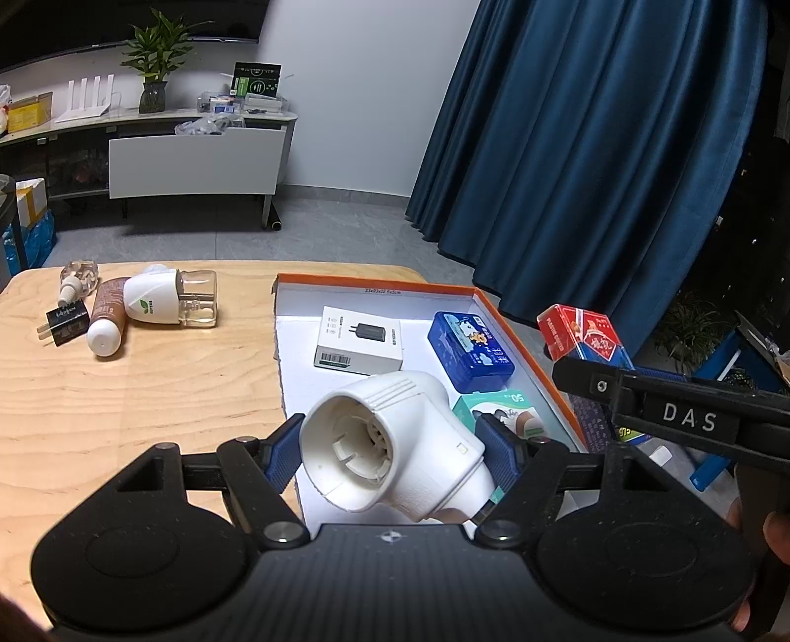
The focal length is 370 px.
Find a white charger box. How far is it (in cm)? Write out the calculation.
Location: (360, 340)
Endpoints: (317, 336), (402, 352)
Apparent size = √((402 − 317)² + (352 − 336)²) = 86 px
Real size ≈ 7.4 cm
Distance = focal length × real size ÷ apparent size = 370 × 7.4 ÷ 86 = 31.8 cm
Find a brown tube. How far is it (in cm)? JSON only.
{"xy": [106, 321], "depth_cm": 24.1}
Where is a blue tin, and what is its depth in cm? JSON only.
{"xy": [471, 350], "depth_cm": 34.0}
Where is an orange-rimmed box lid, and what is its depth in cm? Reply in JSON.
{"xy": [518, 348], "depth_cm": 35.3}
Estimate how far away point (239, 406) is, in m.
0.264
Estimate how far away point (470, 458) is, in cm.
11.4
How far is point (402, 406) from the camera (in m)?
0.117
